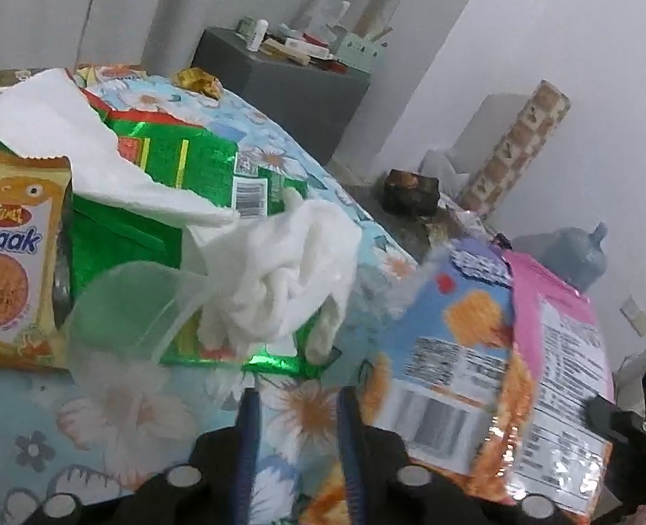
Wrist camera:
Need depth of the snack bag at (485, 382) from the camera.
164 mm.
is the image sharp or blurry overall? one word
Blurry
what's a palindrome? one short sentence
It's a word or phrase that reads the same forwards and backwards.
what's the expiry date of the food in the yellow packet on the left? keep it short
Can't tell from the photo
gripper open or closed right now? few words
Open, with a gap
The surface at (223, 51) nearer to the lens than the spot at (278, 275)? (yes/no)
No.
